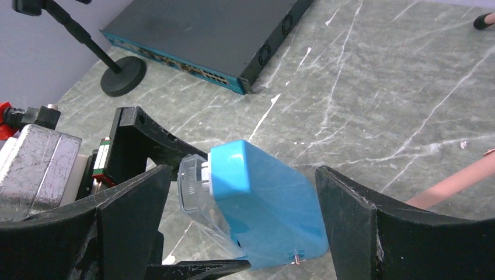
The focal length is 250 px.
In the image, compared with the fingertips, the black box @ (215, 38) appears higher.
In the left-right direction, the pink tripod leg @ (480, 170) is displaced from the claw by 18.0 cm to the right.
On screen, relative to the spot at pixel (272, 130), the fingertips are lower.
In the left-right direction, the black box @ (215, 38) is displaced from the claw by 6.5 cm to the left.
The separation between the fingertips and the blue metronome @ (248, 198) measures 2.1 cm.
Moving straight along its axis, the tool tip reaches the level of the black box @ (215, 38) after 37.6 cm.
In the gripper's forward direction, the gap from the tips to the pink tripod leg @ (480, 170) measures 2.4 cm.
